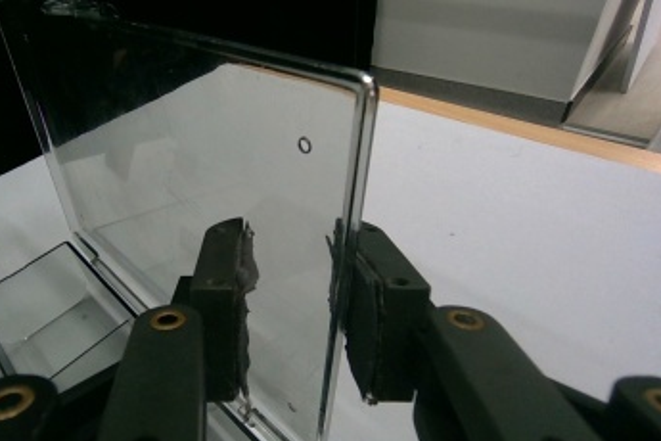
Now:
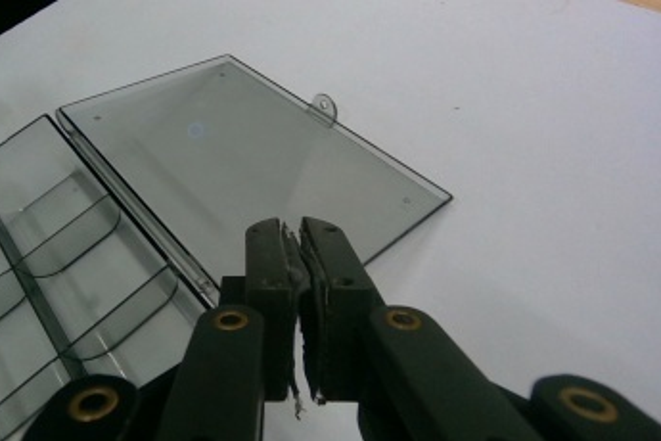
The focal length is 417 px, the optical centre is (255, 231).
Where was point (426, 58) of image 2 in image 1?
[414, 192]
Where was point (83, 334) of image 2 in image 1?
out of view
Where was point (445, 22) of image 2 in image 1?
[424, 163]
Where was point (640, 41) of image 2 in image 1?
[588, 180]
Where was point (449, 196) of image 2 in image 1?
hidden
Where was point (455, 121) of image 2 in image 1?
[452, 246]
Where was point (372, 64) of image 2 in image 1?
[367, 197]
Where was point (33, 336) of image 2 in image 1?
out of view
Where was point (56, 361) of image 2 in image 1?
out of view
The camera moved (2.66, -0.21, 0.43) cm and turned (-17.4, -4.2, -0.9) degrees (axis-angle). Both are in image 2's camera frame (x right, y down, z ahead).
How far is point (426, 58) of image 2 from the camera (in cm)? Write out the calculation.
Same point in image 1: (414, 192)
Lens distortion: small
Without the rotation = (414, 192) rotated by (17.4, 4.2, 0.9) degrees = (467, 56)
Disparity in x = 467 - 426 = 41 px
Pixels from centre = 467 - 255 = 212 px
Depth = (focal length · move right - pixels from centre · move ahead) / disparity = (417 · 2.66 - 212 · 0.43) / 41 = (1109.22 - 91.16) / 41 = 1018.06 / 41 = 24.8 cm
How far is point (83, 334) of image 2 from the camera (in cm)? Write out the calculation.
Same point in image 1: out of view, so can't triangulate
Estimated depth ≈ 19.8 cm
